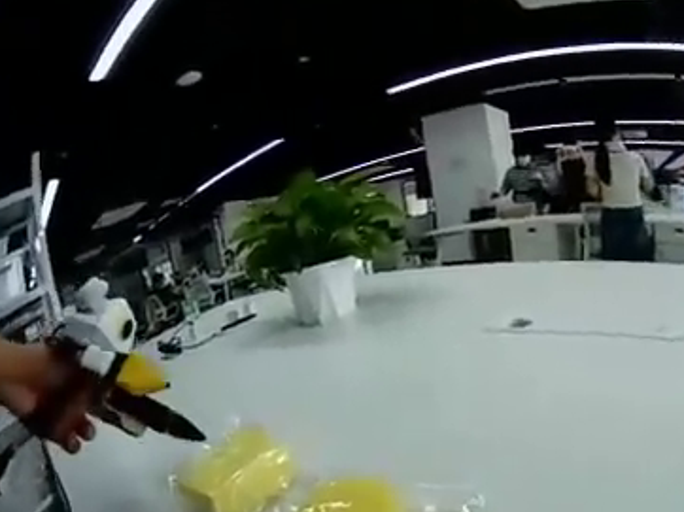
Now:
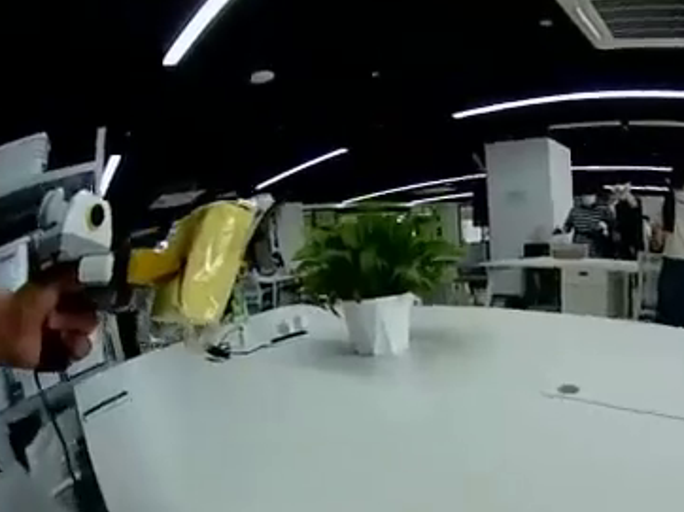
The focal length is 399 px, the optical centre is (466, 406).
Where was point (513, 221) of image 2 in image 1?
[456, 189]
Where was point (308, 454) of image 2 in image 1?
[257, 421]
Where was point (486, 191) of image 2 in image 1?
[427, 164]
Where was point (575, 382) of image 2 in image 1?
[527, 316]
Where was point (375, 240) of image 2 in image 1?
[309, 207]
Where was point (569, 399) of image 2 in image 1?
[522, 333]
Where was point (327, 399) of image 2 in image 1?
[276, 370]
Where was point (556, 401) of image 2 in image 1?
[508, 336]
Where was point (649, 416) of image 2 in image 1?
[606, 339]
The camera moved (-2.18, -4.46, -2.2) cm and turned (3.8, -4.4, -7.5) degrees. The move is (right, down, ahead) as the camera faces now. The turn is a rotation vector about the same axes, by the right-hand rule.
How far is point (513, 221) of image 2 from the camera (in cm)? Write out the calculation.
In image 1: (456, 189)
Lens distortion: too large to triangulate
Estimated depth ≈ 509.9 cm
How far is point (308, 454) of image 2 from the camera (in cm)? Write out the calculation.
In image 1: (257, 421)
Lens distortion: too large to triangulate
Estimated depth ≈ 47.9 cm
